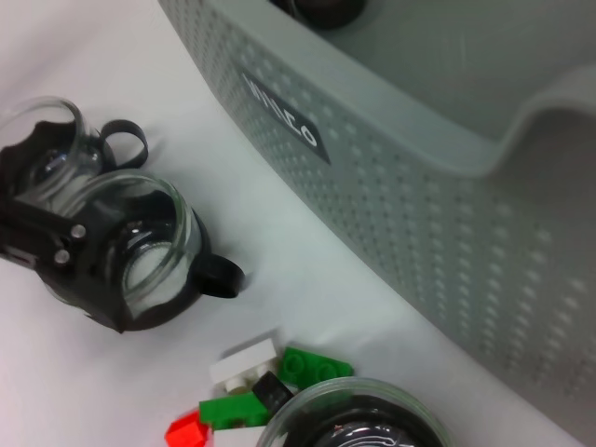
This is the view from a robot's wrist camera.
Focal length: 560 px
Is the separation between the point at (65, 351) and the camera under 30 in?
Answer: yes
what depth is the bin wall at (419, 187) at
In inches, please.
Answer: 5.8 in
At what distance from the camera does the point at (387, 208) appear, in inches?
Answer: 7.1 in
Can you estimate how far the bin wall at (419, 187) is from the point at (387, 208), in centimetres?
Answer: 3.2 cm
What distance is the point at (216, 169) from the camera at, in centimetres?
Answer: 33.4 cm
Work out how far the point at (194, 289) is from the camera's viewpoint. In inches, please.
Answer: 10.9 in
